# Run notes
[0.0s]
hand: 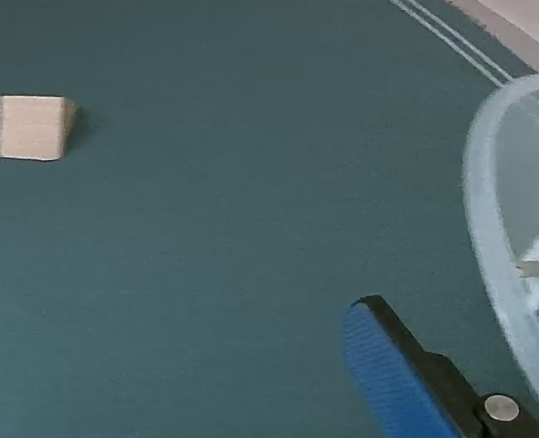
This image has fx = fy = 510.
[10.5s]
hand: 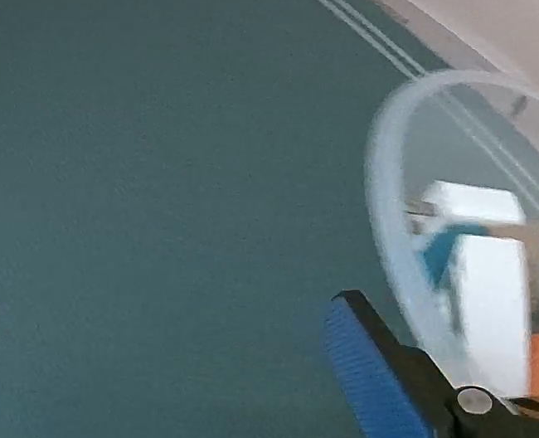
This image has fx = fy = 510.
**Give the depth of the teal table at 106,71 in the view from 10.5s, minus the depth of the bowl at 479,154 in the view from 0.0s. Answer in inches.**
1.8 in

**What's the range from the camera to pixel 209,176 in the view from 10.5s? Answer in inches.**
8.4 in

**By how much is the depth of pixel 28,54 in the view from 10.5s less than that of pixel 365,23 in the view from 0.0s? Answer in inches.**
3.3 in

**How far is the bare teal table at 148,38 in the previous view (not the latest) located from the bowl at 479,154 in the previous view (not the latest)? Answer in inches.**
7.8 in

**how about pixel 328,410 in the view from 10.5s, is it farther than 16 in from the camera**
No

